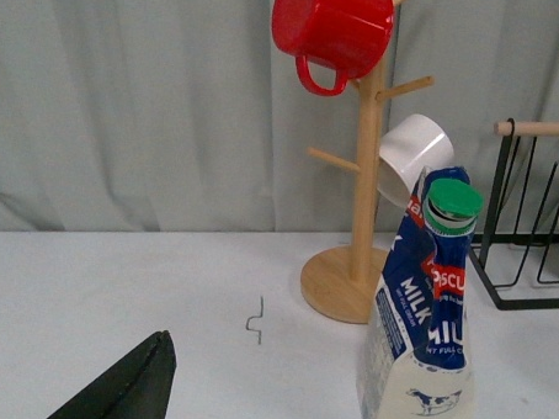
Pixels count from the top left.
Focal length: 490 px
deeper of the milk seen at [426, 324] and the spot at pixel [288, 115] - The spot at pixel [288, 115].
deeper of the spot at pixel [342, 70] and the spot at pixel [184, 316] - The spot at pixel [184, 316].
deeper of the spot at pixel [452, 261] and the spot at pixel [209, 365] - The spot at pixel [209, 365].
